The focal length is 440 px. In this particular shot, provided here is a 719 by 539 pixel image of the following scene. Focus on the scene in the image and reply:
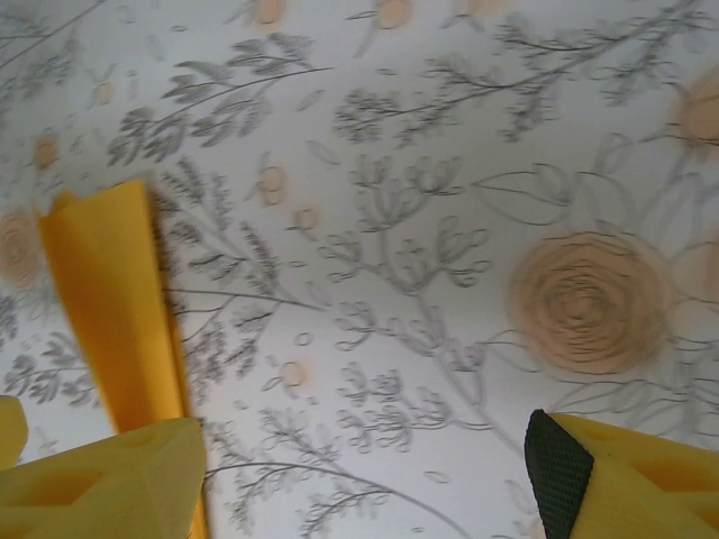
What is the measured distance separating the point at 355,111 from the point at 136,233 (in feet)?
0.34

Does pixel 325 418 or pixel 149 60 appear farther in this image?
pixel 149 60

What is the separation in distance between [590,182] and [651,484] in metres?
0.08

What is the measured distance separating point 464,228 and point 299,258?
58mm

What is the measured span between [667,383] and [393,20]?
128mm

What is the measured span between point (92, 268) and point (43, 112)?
0.09 meters

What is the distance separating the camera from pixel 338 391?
0.488 feet

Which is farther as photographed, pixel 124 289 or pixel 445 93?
pixel 124 289

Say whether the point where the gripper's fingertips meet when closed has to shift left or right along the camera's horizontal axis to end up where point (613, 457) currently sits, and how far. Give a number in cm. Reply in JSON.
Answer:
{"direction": "right", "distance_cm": 3.9}

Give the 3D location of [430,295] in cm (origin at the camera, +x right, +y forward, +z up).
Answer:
(2.1, 13.4, -0.8)

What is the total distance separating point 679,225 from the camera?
10.7cm

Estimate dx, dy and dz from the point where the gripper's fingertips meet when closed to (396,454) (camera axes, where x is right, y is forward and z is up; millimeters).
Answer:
(10, 48, -24)

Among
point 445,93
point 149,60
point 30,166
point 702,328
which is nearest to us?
point 702,328

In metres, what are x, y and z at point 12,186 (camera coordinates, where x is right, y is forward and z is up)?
(-0.179, 0.222, 0.042)

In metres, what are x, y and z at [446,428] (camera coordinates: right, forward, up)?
(0.026, 0.134, -0.049)

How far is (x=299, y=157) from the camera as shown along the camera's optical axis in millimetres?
151

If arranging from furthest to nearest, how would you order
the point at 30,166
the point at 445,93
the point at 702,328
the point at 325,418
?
1. the point at 30,166
2. the point at 325,418
3. the point at 445,93
4. the point at 702,328

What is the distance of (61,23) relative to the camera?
200 mm

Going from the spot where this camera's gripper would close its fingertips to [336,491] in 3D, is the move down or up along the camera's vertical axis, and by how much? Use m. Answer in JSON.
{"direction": "down", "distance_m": 0.041}

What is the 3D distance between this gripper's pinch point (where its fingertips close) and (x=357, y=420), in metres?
0.06

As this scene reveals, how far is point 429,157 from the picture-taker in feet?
0.43

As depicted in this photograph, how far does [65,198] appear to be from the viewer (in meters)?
0.20

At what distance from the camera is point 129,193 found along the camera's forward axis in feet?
0.58

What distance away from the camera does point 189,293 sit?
175 millimetres

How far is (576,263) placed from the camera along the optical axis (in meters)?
0.12

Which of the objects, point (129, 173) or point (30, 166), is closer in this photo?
point (129, 173)

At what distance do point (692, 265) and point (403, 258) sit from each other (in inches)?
2.95
